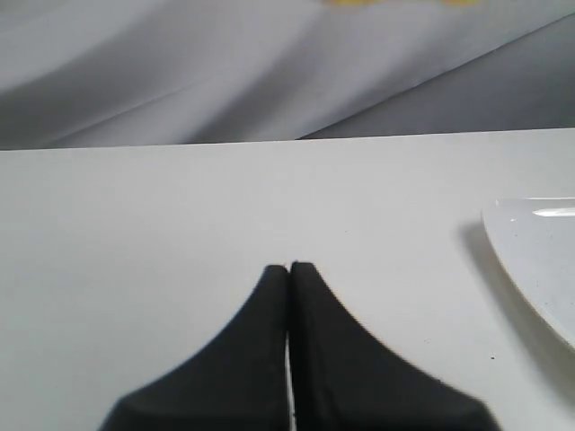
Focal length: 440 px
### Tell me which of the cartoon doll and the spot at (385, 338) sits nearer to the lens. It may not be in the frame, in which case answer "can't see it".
can't see it

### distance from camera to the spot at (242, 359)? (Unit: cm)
The z-distance from the camera to the spot at (242, 359) is 7.0 cm.

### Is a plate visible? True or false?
true

